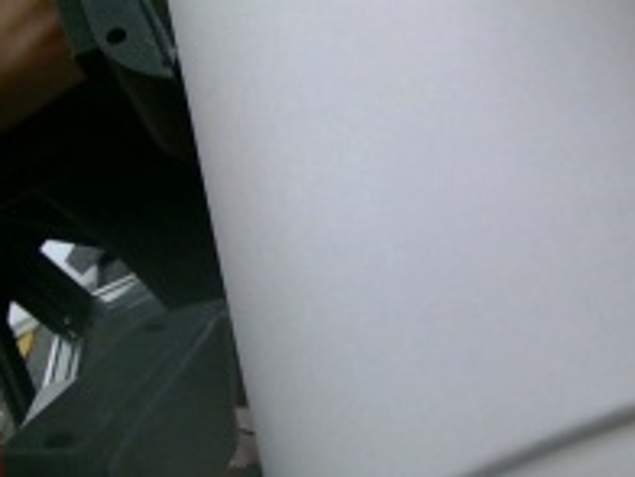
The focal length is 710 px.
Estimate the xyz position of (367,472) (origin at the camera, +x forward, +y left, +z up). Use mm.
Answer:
(60, -4, -20)

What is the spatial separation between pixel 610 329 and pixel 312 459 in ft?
0.099

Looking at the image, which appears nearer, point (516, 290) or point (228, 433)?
point (516, 290)

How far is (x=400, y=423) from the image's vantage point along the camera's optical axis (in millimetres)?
60

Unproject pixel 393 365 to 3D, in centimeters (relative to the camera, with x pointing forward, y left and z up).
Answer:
(6.3, -0.7, -1.2)

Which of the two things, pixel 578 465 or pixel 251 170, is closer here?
pixel 578 465

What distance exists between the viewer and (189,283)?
19.73 inches

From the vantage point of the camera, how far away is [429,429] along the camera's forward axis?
0.058 metres

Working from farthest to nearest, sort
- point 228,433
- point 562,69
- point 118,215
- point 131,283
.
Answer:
point 131,283, point 118,215, point 228,433, point 562,69

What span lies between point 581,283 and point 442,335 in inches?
0.52

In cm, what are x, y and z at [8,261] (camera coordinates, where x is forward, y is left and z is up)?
(161.5, 63.8, -5.3)

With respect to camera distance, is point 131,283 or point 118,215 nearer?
point 118,215

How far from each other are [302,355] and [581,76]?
0.136 feet

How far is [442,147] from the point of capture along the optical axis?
7.1 centimetres

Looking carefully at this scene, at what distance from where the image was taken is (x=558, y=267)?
61mm

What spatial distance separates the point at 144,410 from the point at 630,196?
5.2cm

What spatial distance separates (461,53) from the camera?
0.250 ft

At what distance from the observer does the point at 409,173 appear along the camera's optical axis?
0.233ft

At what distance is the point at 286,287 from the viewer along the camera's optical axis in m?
0.077

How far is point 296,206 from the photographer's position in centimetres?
7.8

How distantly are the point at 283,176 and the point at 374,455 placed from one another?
0.112 feet

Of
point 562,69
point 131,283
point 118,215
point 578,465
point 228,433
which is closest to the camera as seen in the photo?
point 578,465
